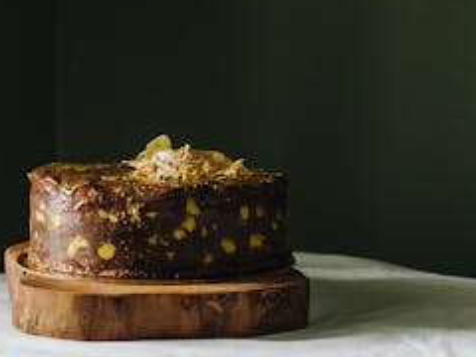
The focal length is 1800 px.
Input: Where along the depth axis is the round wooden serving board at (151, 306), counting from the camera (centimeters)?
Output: 135.4 cm
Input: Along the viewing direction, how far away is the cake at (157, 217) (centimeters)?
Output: 139.1 cm
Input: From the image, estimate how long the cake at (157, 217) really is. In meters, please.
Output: 0.198 m
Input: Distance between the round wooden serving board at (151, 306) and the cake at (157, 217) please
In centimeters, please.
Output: 7.5 cm
